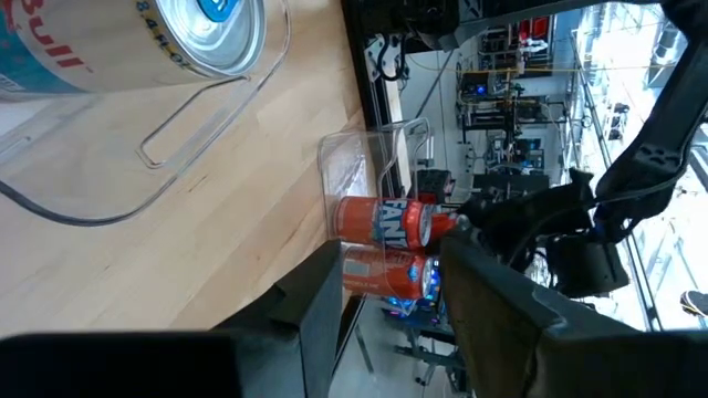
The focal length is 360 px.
Which is farther from the spot the photo was taken from, the point at x=340, y=144 or the point at x=134, y=154?
=> point at x=340, y=144
For my depth test, please say which of the point at x=277, y=118 and the point at x=549, y=154 is the farther object.
=> point at x=549, y=154
Under 500 cm from the camera, the point at x=700, y=221?
=> yes
Tell me how far it is between the point at x=277, y=118 and the point at x=700, y=221. Give it in cm. Roughly is fine. Leave out the unit.
=> 436
How far away from the viewer does the point at x=590, y=87 sit in cm? Roughly is fine. Leave out the unit.
=> 395
Estimate depth: the point at x=417, y=32. Give it in cm. Roughly is fine. Leave out the unit.
=> 48
Now find how far the point at x=417, y=32 is from the point at x=549, y=154. Give it in cm. Roughly is fine. Leave out the unit.
=> 428
